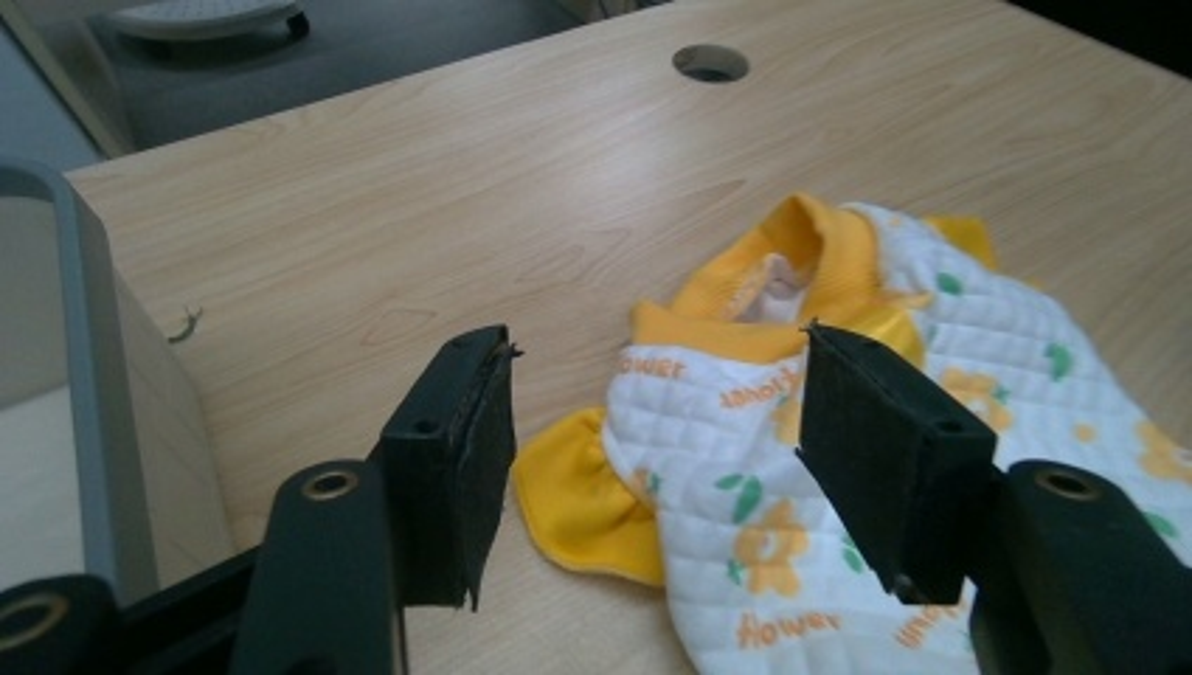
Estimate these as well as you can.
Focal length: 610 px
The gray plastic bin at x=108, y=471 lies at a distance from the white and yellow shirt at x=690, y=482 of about 13.8 centimeters.
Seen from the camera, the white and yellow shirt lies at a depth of 18.1 centimeters.
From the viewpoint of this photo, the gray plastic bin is 11.5 centimeters away.
